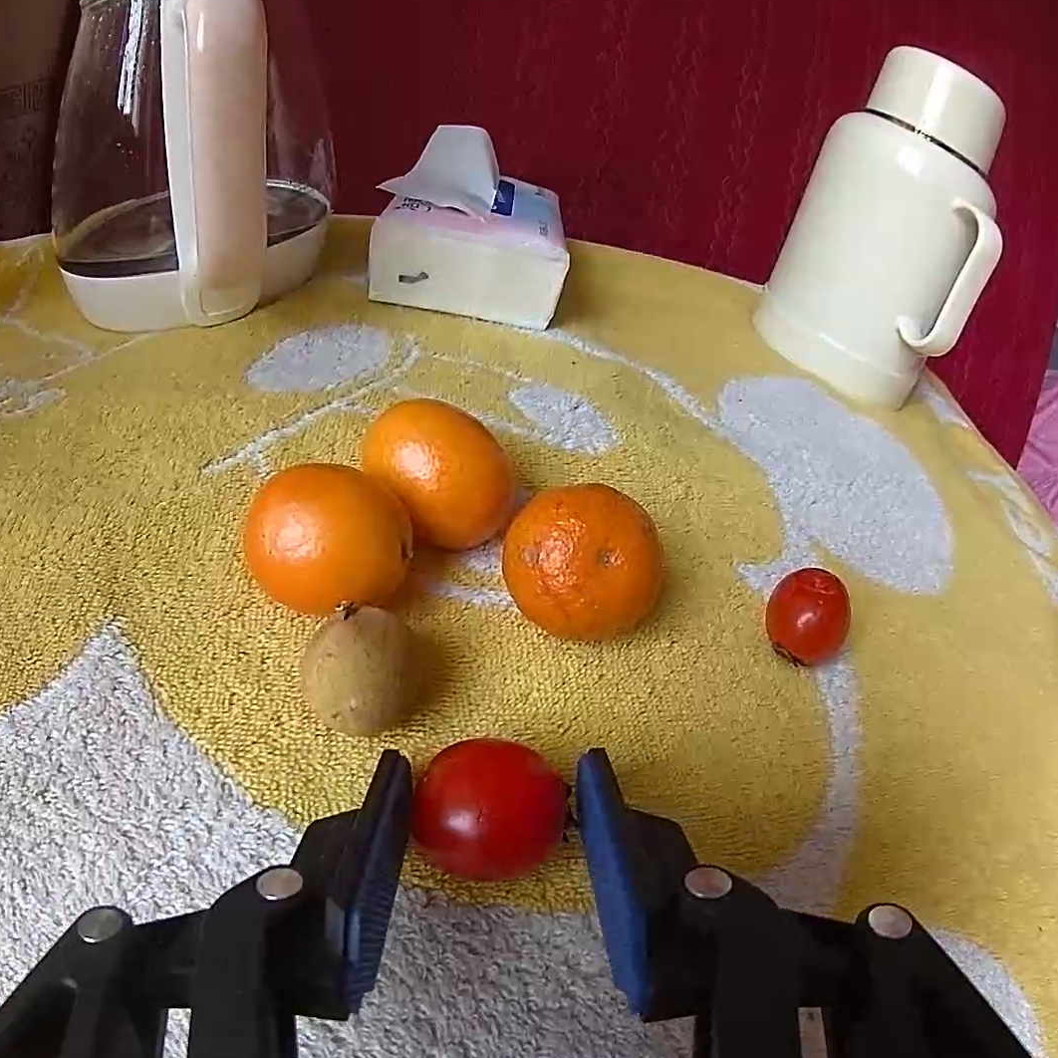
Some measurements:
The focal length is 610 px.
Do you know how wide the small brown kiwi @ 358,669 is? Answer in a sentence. It's about 2.4 cm across.
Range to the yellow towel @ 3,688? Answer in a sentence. It's 11.9 cm away.
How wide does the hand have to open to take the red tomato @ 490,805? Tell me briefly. Maybe 2.9 cm.
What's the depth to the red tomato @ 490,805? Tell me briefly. Depth: 10.6 cm.
